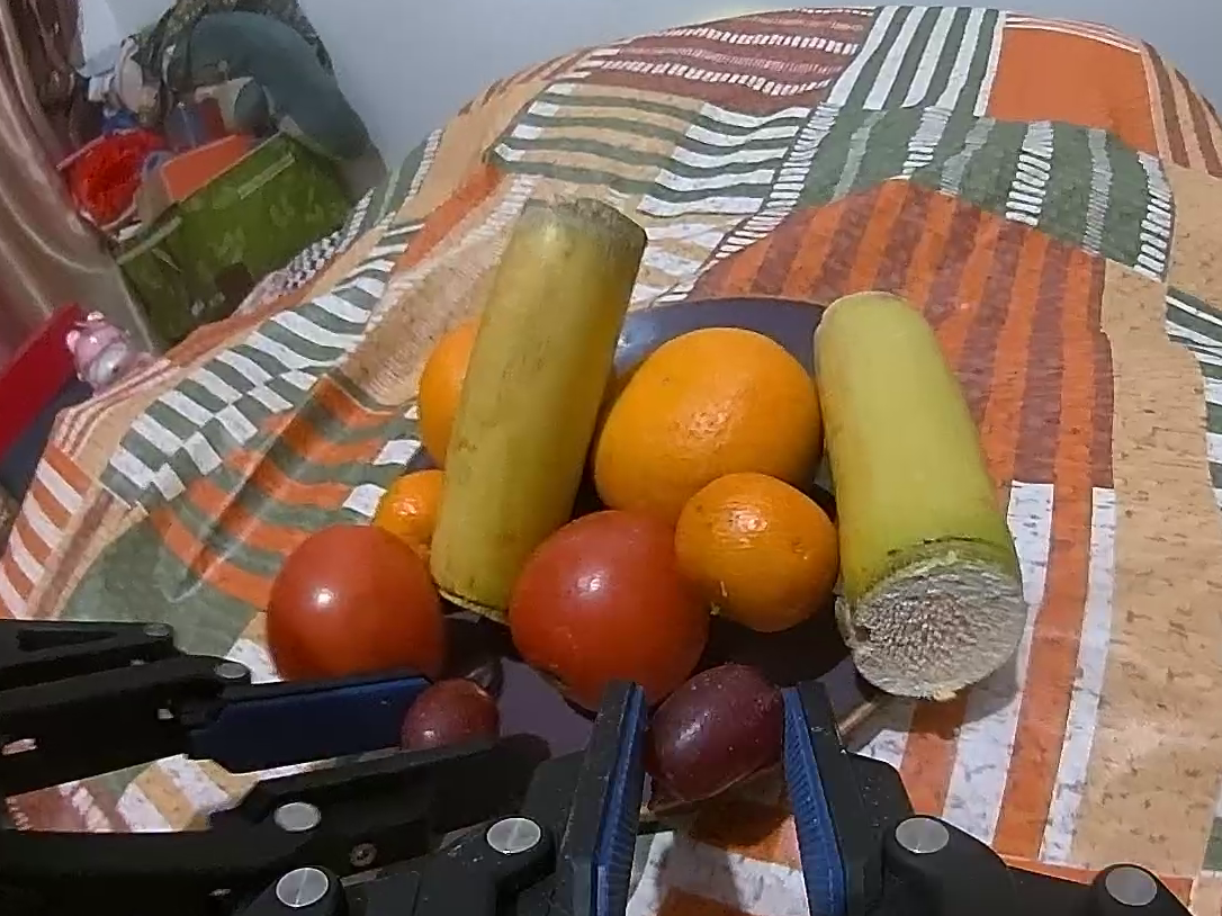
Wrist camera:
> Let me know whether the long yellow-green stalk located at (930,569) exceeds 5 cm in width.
no
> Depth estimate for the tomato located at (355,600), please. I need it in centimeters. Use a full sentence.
The scene depth at the tomato located at (355,600) is 14.3 cm.
